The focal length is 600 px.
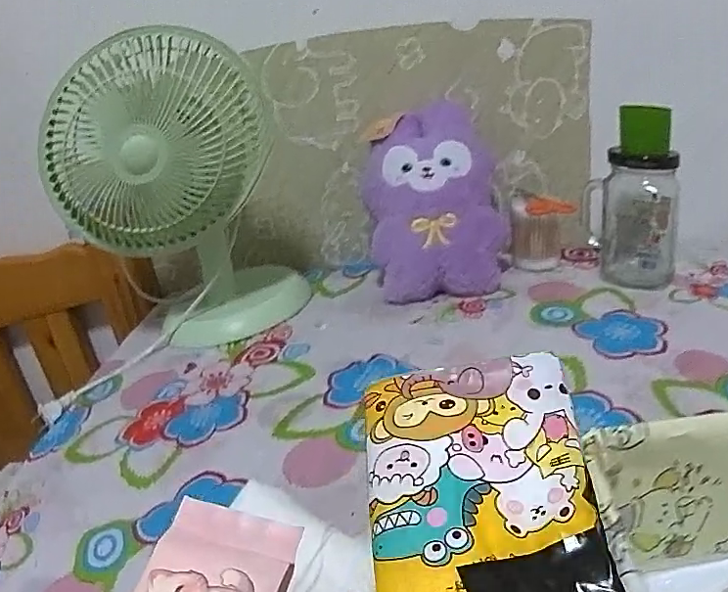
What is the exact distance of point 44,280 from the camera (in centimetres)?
77.6

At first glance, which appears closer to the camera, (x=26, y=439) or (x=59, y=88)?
(x=59, y=88)

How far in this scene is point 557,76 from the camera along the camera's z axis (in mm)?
648

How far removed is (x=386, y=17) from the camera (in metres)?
0.65

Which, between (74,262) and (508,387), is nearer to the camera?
(508,387)

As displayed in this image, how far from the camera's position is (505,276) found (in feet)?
2.12

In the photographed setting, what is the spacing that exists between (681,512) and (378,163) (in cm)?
49.6

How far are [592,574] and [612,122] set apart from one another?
663mm

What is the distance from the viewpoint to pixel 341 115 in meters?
0.70

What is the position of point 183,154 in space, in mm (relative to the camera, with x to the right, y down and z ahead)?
(-160, -130, 506)

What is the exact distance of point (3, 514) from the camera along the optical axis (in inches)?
16.19

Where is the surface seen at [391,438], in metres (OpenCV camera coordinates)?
(0.006, 0.033, 0.137)

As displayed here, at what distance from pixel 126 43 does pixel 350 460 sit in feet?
1.33

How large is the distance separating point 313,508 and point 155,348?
35.1cm

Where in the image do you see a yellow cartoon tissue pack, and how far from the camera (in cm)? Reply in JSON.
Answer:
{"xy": [477, 514], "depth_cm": 11.5}

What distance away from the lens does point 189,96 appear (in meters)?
0.49

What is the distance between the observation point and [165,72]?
48.3 centimetres

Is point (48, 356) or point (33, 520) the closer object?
point (33, 520)
